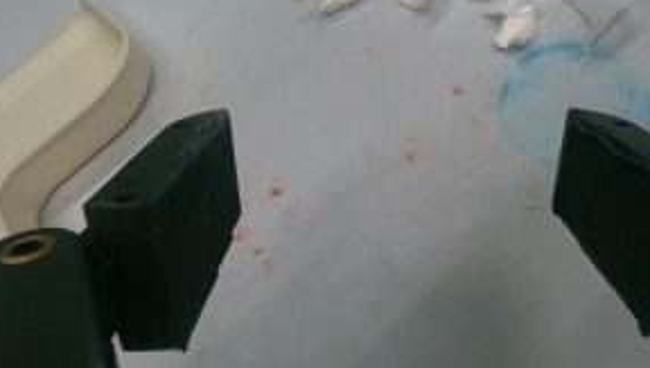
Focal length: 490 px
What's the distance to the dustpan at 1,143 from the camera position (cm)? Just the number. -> 22.9
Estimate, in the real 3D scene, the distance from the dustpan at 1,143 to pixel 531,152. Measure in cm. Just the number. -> 22.2
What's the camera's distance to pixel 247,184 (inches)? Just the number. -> 6.7
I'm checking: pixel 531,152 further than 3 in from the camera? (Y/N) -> Y
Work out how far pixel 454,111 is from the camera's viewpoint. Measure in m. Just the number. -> 0.156
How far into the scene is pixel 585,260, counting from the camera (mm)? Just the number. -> 119
